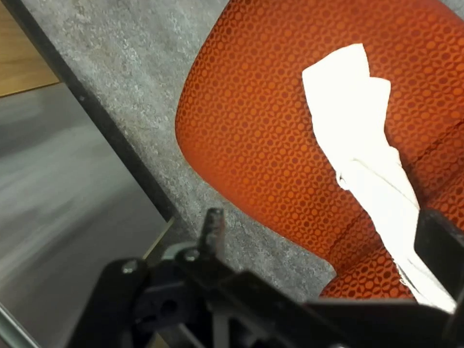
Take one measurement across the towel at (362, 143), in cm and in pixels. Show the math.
Actual span ≈ 38.0 cm
Edges: (335, 51), (404, 284)
Span in pixels = sqrt((404 - 335)^2 + (284 - 51)^2) = 243 px
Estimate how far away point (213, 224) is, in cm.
13.6
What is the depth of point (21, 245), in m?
0.843
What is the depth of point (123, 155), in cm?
134.6
